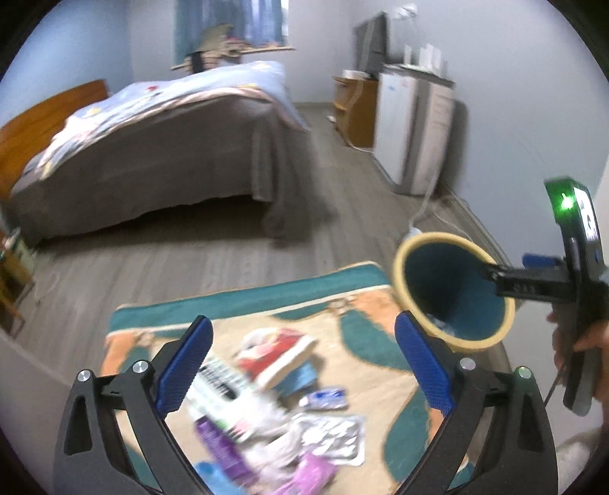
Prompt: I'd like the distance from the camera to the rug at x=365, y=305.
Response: It's 35 cm away.

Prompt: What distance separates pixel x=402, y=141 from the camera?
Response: Roughly 88 cm.

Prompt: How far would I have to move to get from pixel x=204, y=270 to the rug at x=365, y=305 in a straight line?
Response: They're about 56 cm apart.

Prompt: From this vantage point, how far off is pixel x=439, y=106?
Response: Close to 73 cm.

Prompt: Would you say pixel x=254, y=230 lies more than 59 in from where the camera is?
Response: no

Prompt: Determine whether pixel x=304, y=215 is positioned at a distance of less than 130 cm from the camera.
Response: yes

